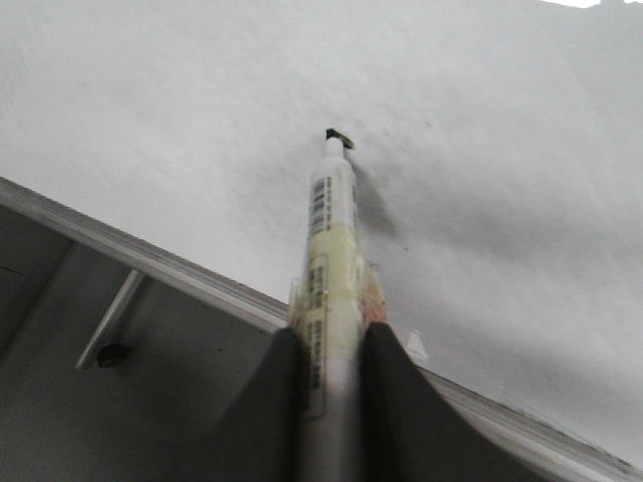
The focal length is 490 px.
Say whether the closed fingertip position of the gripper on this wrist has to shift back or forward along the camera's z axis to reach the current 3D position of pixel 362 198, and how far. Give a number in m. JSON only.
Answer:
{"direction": "forward", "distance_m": 0.067}

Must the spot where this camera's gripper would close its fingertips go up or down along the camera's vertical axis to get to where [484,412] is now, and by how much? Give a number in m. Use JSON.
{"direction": "down", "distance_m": 0.042}

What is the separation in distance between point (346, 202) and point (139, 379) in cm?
118.6

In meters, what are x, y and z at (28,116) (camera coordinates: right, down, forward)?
(-0.154, -0.059, 0.257)

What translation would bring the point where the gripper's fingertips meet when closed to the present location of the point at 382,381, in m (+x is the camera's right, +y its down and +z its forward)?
(0.009, -0.006, -0.031)

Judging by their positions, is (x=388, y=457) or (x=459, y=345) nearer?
(x=388, y=457)

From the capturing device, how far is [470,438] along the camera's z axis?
7.0 centimetres

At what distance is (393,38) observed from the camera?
0.15 metres

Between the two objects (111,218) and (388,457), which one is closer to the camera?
(388,457)

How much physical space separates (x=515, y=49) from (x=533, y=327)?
95 mm

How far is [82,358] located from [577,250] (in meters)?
1.25

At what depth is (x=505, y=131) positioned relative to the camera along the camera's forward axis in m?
0.15

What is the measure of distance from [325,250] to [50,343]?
4.482 ft

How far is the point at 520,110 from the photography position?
0.14 m

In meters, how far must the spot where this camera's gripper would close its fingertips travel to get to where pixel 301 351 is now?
0.02

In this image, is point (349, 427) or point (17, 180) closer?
point (349, 427)

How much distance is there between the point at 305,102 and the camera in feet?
0.58

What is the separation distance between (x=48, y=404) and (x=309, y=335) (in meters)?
1.35

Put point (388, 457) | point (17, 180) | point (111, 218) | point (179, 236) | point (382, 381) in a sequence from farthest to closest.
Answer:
point (17, 180), point (111, 218), point (179, 236), point (382, 381), point (388, 457)

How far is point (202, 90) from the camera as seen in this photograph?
0.20 m

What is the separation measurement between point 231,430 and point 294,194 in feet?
0.43

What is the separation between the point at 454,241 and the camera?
0.17 metres

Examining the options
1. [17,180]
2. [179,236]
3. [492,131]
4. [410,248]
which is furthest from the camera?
[17,180]

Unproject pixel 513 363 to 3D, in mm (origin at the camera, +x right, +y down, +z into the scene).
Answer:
(71, 50, 186)

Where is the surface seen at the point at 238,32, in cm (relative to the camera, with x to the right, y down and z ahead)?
(-3.1, -7.0, 17.5)

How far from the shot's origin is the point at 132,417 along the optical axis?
1.15 meters

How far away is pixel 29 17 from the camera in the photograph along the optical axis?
0.728 feet
